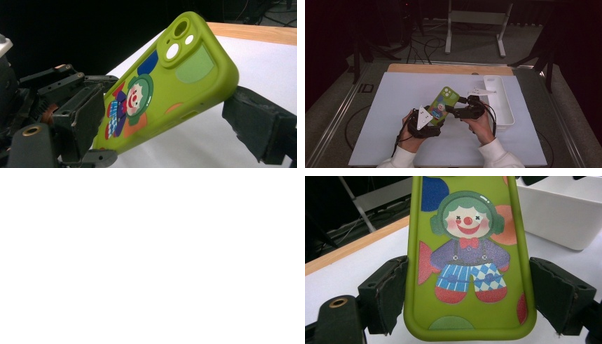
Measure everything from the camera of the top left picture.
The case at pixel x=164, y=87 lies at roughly four inches from the camera.
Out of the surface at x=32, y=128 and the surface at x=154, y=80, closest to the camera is the surface at x=32, y=128.
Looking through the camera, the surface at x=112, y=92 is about seven inches away.
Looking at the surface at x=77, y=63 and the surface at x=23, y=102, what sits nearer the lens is the surface at x=23, y=102.
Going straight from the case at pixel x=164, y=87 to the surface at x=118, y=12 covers forty-three inches.
